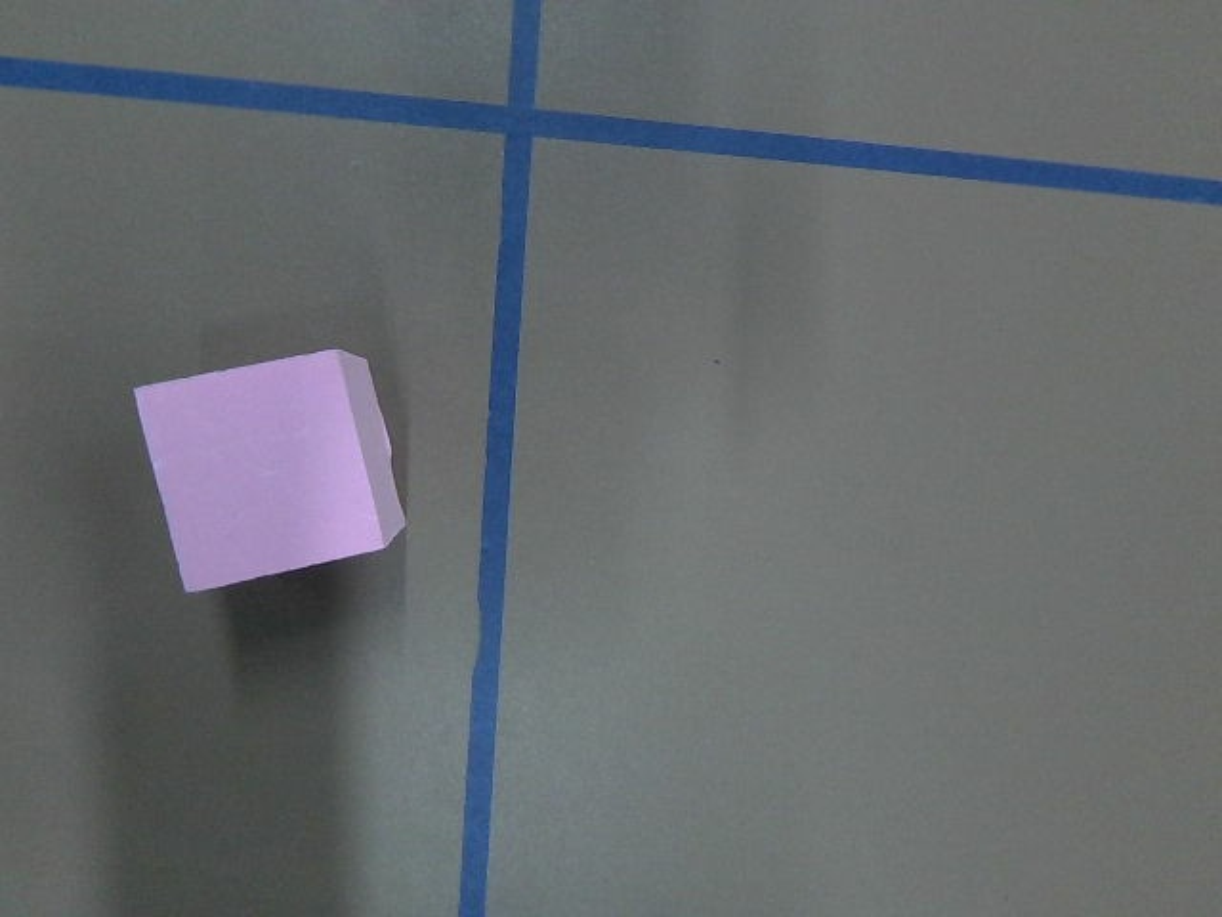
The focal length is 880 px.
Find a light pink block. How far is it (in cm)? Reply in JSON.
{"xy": [266, 470], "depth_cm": 26.4}
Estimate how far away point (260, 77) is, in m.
0.32
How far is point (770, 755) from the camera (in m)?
0.35
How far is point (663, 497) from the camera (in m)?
0.34
